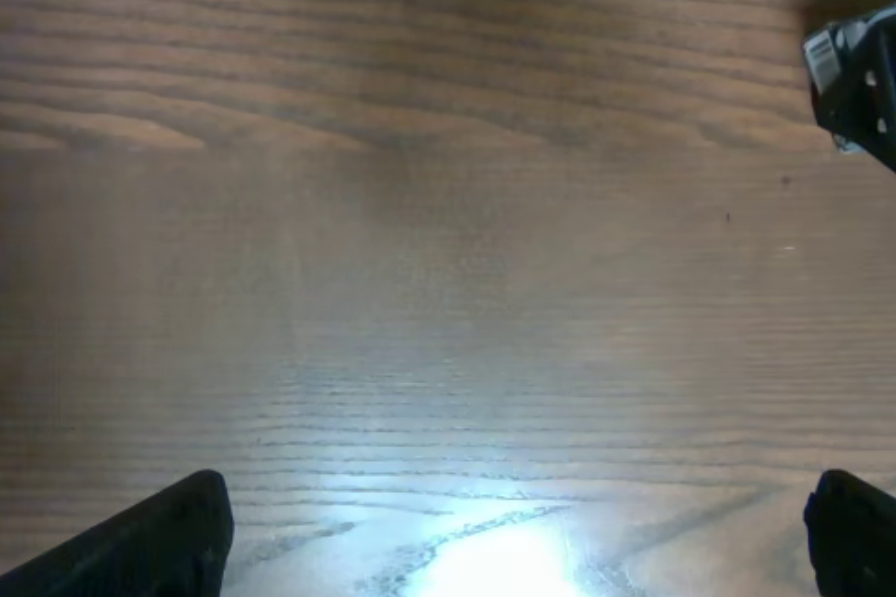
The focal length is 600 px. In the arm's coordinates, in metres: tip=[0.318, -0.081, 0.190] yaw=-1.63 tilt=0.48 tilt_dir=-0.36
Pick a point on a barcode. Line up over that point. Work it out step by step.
Barcode: pixel (823, 59)
Going straight down, the gripper lands at: (451, 363)
Offset right in the image ≈ 0.183 m
Offset up in the image ≈ 0.154 m
Image right, in the arm's axes = (cos(yaw), sin(yaw)) = (cos(-1.63), sin(-1.63)) = (-0.059, -0.998)
Image up, in the arm's axes = (-sin(yaw), cos(yaw)) = (0.998, -0.059)
Move = offset right × image right + offset up × image up = 0.183 × (-0.059, -0.998) + 0.154 × (0.998, -0.059) = (0.143, -0.192) m
Target = tip + move = (0.318, -0.081) + (0.143, -0.192) = (0.461, -0.273) m
Length of the move = √(0.143² + (-0.192)²) = 0.239 m
Lined up before moving (within 0.02 m)? 0.239 ≥ 0.02, so no
